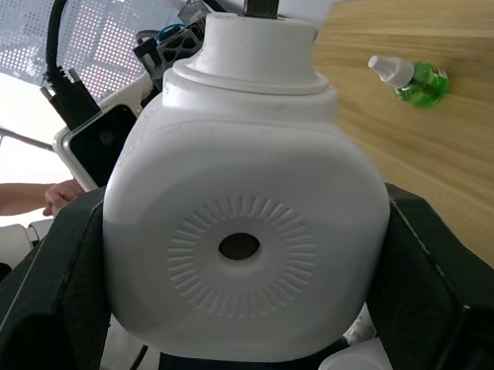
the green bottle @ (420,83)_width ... 41 millimetres
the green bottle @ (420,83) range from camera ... 386 millimetres
